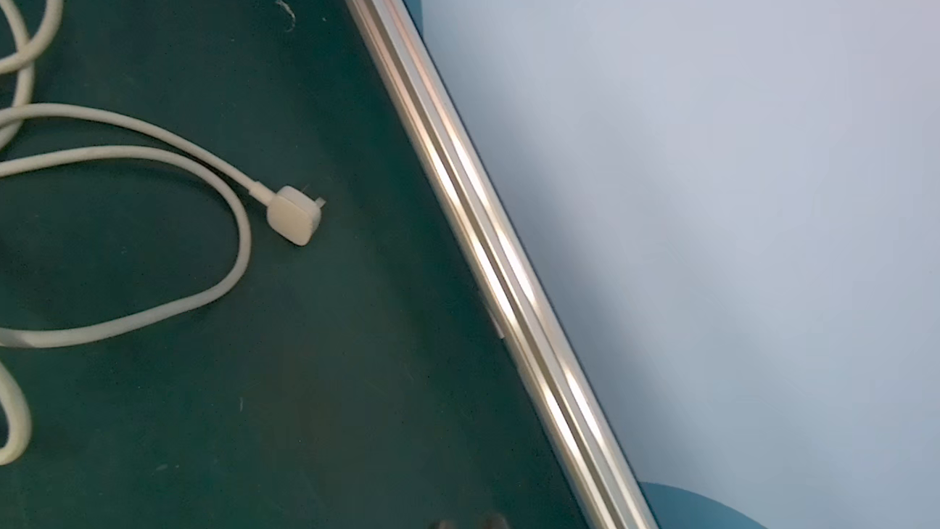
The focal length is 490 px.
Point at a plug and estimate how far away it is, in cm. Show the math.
Pixel: (295, 215)
Edges: (267, 204), (317, 225)
Size in the image = sqrt((317 - 267)**2 + (225 - 204)**2) = 54 px
Physical size ~ 3.9 cm
Depth = focal length * physical size / size in the image = 490 * 3.9 / 54 = 35.4 cm
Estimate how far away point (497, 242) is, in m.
0.377
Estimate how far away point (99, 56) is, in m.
0.339
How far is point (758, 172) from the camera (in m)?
0.287
